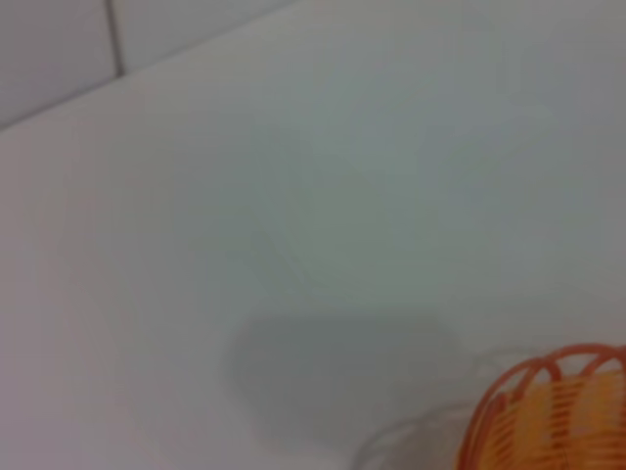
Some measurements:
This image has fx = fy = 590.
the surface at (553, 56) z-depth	41cm
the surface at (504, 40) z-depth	41cm
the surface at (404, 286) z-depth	29cm
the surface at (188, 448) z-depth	24cm
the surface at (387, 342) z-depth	27cm
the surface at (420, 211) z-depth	32cm
